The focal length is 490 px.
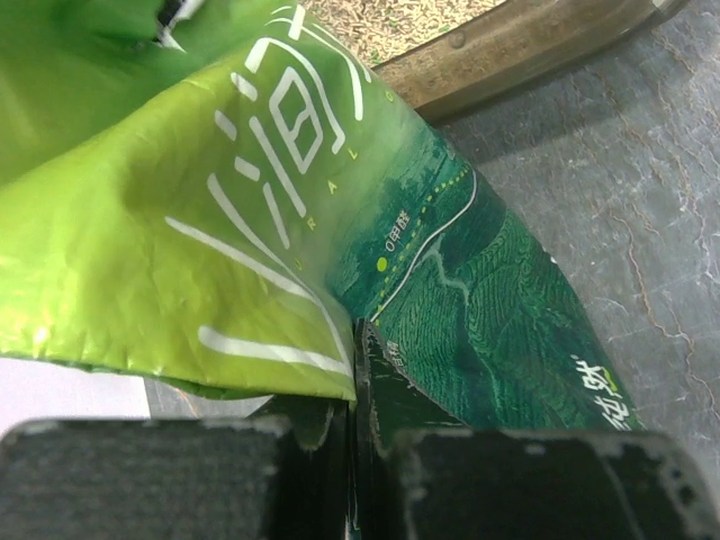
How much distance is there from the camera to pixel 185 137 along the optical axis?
0.281 ft

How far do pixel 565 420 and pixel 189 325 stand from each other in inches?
6.33

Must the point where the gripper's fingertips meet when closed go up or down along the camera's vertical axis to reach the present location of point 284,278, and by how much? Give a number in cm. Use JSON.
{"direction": "up", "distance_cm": 1.7}

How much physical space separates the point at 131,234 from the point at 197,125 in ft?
0.095

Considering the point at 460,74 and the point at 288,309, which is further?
the point at 460,74

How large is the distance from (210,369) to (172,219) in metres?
0.025

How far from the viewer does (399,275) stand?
16.7 cm

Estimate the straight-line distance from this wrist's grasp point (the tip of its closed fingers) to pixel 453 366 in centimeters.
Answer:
4.5

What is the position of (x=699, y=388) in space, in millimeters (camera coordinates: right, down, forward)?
(173, 61, 246)

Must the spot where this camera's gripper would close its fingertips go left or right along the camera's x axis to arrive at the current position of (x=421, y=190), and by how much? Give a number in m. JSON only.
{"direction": "right", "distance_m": 0.024}

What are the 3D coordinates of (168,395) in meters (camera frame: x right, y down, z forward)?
(-0.222, 0.145, 0.560)

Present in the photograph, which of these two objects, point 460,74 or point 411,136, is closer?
point 411,136

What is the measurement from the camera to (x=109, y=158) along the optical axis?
0.073 meters

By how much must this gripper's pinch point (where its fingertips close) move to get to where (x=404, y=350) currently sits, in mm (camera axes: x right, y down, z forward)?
(16, 8, 12)

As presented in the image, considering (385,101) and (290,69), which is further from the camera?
(385,101)

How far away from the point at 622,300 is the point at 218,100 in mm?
244

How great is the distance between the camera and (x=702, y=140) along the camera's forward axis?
0.767 feet

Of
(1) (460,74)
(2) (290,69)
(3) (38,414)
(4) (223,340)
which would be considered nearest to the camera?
(4) (223,340)

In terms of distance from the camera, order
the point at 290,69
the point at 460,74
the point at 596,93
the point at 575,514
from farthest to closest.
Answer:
the point at 596,93 → the point at 460,74 → the point at 290,69 → the point at 575,514

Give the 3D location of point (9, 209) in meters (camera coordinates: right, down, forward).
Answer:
(-0.047, -0.008, 0.064)

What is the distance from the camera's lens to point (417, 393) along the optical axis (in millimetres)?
91

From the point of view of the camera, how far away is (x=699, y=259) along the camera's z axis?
0.240 m

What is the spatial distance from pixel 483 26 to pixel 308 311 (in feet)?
0.545

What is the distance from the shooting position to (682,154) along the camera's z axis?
239 millimetres

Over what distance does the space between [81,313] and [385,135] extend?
0.128 meters

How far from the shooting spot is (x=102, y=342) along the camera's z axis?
0.202 feet

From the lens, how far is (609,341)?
269 millimetres
